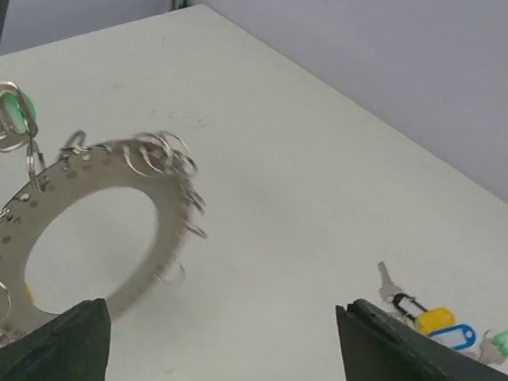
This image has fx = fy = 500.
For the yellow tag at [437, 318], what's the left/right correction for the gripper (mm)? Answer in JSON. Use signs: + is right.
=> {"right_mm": 203}
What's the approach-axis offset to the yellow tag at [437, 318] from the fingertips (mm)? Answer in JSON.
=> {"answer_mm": 174}
